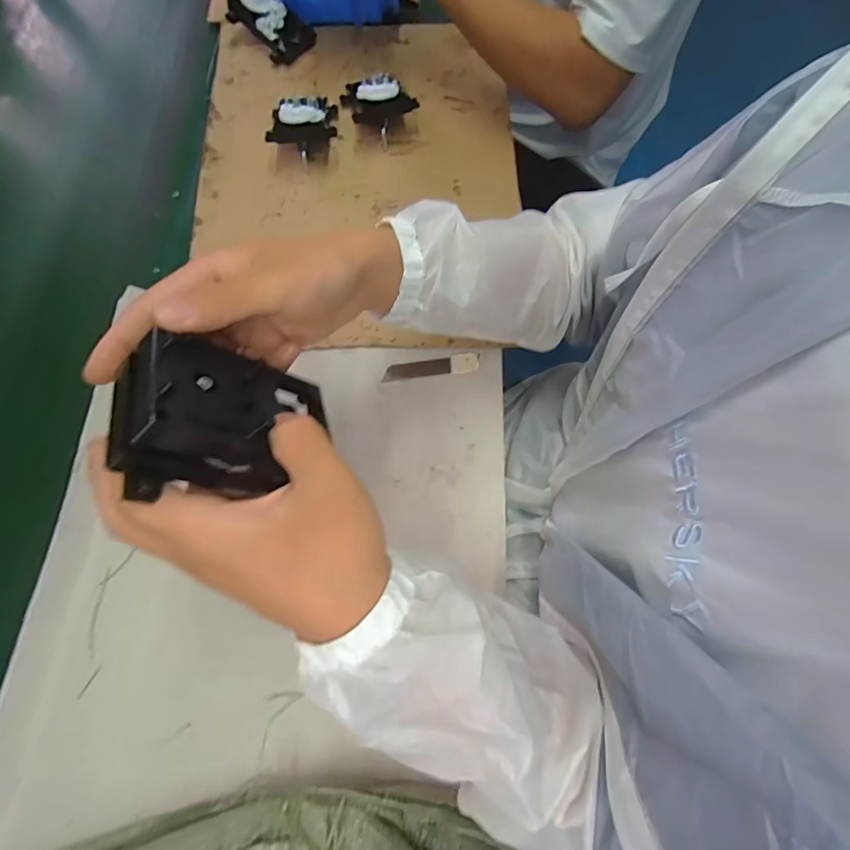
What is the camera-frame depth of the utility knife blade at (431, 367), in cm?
44.8
